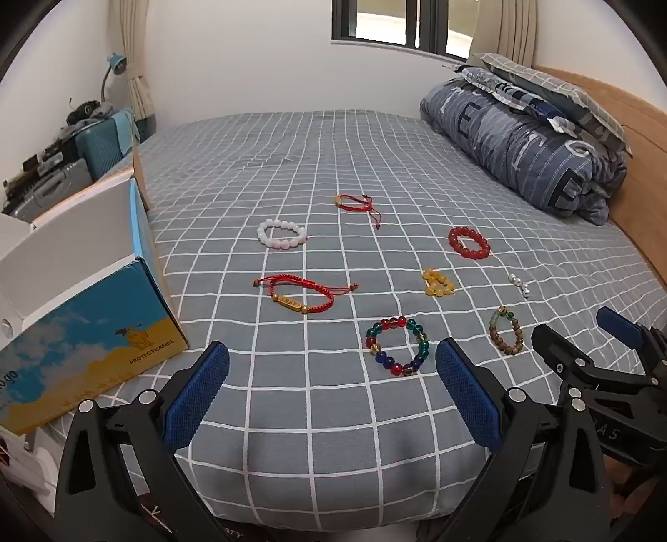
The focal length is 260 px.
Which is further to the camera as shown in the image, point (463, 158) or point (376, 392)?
point (463, 158)

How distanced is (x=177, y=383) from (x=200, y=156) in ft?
2.91

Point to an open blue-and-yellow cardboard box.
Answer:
(84, 309)

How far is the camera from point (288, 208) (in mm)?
434

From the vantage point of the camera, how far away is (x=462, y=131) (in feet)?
2.52

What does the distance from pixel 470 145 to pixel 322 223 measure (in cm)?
76.3

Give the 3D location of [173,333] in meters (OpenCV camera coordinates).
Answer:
(-0.146, 0.055, 0.200)

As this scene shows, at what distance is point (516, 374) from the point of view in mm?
196

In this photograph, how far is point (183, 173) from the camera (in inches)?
24.63

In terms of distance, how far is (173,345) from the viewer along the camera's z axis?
20.6 cm

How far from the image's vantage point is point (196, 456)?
14.2 centimetres

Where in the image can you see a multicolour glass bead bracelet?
(398, 347)

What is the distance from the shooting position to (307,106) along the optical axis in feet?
3.44

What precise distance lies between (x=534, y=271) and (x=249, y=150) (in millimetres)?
851

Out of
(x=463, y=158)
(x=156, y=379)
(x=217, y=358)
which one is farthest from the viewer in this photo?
(x=463, y=158)

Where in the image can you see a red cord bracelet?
(298, 292)

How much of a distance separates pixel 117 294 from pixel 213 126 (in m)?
1.12

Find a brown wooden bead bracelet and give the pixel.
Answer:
(505, 336)

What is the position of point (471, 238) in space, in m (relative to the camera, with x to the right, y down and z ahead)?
(0.238, -0.061, 0.387)

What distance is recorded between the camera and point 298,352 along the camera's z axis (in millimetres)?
223

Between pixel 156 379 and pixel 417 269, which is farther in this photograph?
pixel 417 269
